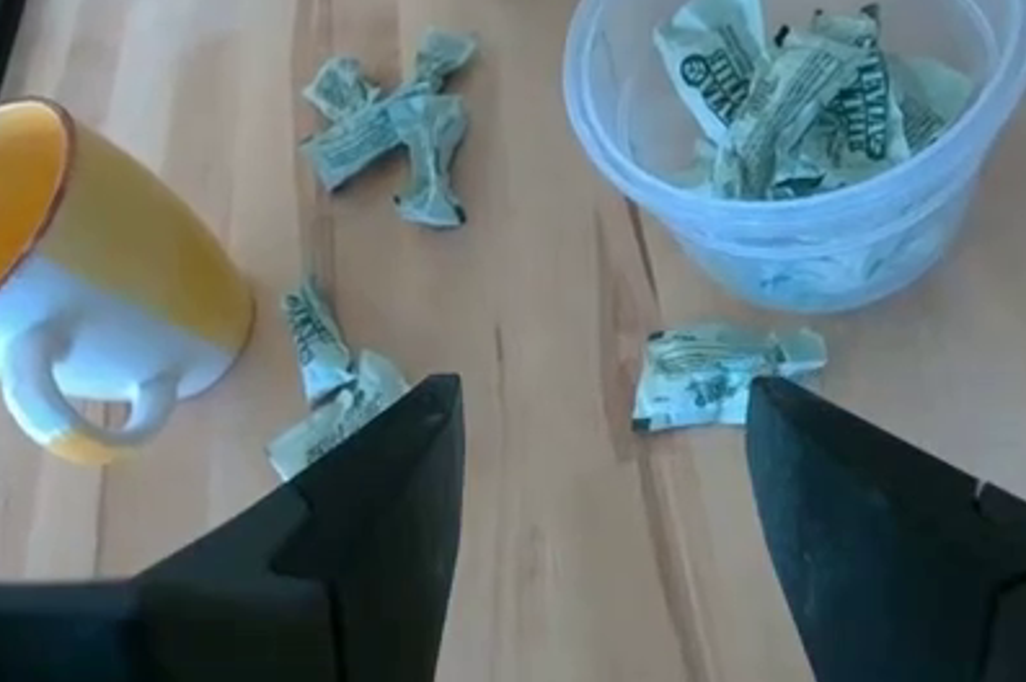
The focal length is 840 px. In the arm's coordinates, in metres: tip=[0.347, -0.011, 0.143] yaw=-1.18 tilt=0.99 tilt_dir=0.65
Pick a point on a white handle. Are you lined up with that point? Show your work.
White handle: at (32, 388)
Spot straight below the gripper: (772, 614)
Gap right in the image ≈ -0.190 m
Gap up in the image ≈ 0.061 m
Image right, in the arm's axes = (cos(yaw), sin(yaw)) = (cos(-1.18), sin(-1.18)) = (0.381, -0.925)
Image up, in the arm's axes = (-sin(yaw), cos(yaw)) = (0.925, 0.381)
Move = gap right · image right + gap up · image up = -0.190 · (0.381, -0.925) + 0.061 · (0.925, 0.381) = (-0.016, 0.199) m
Target = tip + move = (0.347, -0.011) + (-0.016, 0.199) = (0.331, 0.188) m
Distance to move = √((-0.016)² + 0.199²) = 0.200 m
Lined up (within 0.02 m)? 0.200 ≥ 0.02, so no
